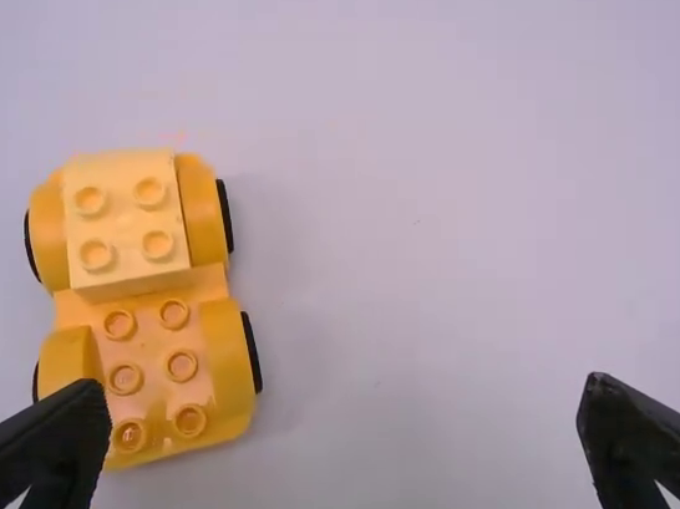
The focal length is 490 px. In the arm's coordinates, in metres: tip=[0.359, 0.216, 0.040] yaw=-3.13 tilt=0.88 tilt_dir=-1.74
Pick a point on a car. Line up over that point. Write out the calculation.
Car: pixel (128, 228)
Spot straight below the gripper: (294, 416)
Error right in the picture ~ -0.052 m
Error up in the picture ~ 0.048 m
Picture right, in the arm's axes = (cos(yaw), sin(yaw)) = (cos(-3.13), sin(-3.13)) = (-1.000, -0.012)
Picture up, in the arm's axes = (-sin(yaw), cos(yaw)) = (0.012, -1.000)
Move = error right * picture right + error up * picture up = -0.052 * (-1.000, -0.012) + 0.048 * (0.012, -1.000) = (0.053, -0.047) m
Target = tip + move = (0.359, 0.216) + (0.053, -0.047) = (0.412, 0.169) m
Distance to move = sqrt(0.053**2 + (-0.047)**2) = 0.071 m
Already lined up (within 0.02 m)? 0.071 >= 0.02, so no
